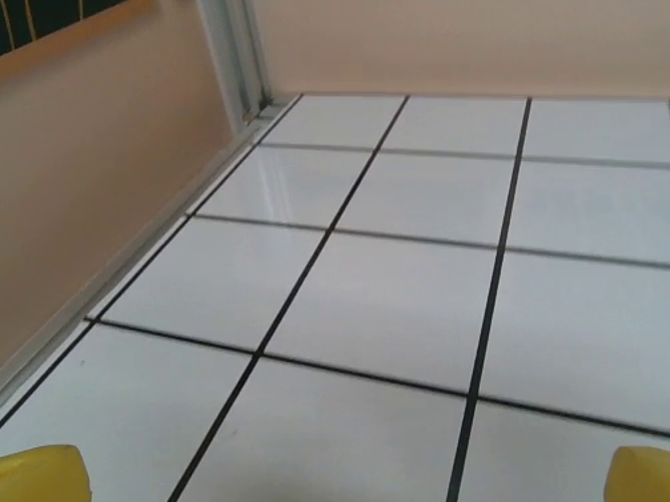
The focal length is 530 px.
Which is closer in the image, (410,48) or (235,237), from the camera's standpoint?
(235,237)

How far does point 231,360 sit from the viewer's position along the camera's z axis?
245mm

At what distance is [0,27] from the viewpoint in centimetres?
31.1

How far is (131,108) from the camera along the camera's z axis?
402 mm

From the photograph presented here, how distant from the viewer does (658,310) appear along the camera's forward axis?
23.4cm

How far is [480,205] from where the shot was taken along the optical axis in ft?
1.045

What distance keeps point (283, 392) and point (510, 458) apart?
96 mm

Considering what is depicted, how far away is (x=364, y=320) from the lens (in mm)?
254

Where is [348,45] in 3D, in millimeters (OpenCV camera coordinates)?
(12, -188, 493)

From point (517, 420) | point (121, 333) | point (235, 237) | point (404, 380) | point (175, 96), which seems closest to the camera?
point (517, 420)

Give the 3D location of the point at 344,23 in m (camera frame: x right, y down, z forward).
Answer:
(0.008, -0.204, 0.484)

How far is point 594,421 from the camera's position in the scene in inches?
7.72

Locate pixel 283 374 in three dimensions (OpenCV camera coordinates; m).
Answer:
(-0.023, 0.056, 0.234)

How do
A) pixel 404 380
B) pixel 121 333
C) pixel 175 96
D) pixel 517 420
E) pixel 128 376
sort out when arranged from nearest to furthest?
pixel 517 420 → pixel 404 380 → pixel 128 376 → pixel 121 333 → pixel 175 96

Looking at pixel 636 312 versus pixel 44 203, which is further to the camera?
pixel 44 203

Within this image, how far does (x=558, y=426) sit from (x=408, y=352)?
0.226 feet

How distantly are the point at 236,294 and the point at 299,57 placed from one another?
1.033 feet

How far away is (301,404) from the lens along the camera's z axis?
0.721 ft

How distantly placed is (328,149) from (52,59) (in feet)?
0.627

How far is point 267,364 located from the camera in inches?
9.46

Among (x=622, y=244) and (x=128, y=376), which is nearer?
(x=128, y=376)

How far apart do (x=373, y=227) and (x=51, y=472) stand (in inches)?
9.73

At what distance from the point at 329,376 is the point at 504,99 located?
0.991 feet
